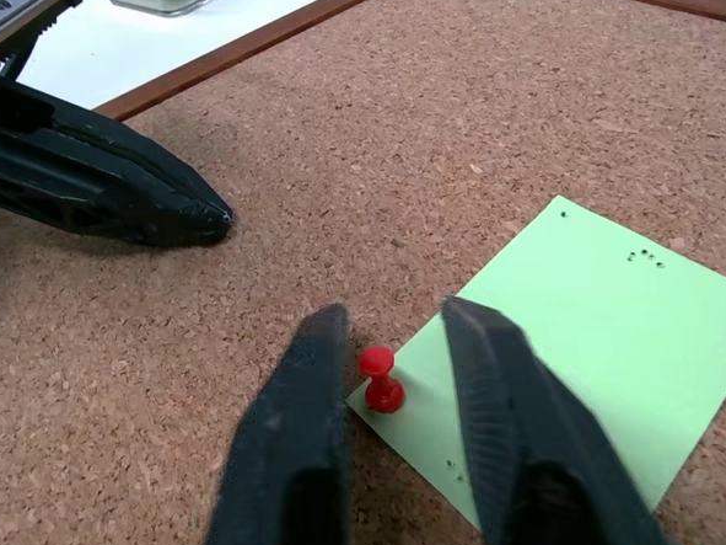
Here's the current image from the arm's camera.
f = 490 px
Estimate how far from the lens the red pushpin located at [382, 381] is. ~0.091 m.
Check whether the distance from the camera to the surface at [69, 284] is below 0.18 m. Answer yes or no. Yes.
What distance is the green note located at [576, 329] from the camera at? ~0.103 m.
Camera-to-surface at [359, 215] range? ~0.136 m.
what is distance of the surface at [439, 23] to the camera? ~0.200 m.
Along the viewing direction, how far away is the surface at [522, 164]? ~0.138 m.
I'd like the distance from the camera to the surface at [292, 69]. ~0.198 m.
